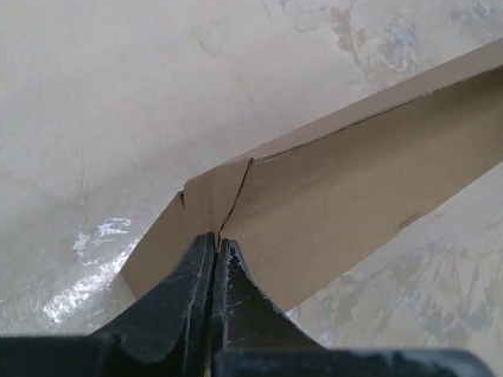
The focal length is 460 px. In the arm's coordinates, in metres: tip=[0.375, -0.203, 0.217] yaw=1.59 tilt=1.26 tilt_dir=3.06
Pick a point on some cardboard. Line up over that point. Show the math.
Cardboard: pixel (320, 196)
Spot straight below the gripper: (136, 313)
Error right in the picture ≈ 0.054 m
Error up in the picture ≈ 0.033 m
Picture right, in the arm's axes = (cos(yaw), sin(yaw)) = (cos(1.59), sin(1.59)) = (-0.019, 1.000)
Picture up, in the arm's axes = (-sin(yaw), cos(yaw)) = (-1.000, -0.019)
Move = error right · picture right + error up · picture up = 0.054 · (-0.019, 1.000) + 0.033 · (-1.000, -0.019) = (-0.034, 0.053) m
Target = tip + move = (0.375, -0.203) + (-0.034, 0.053) = (0.341, -0.150) m
Distance to move = √((-0.034)² + 0.053²) = 0.063 m
Lined up before the move (within 0.02 m)? 0.063 ≥ 0.02, so no
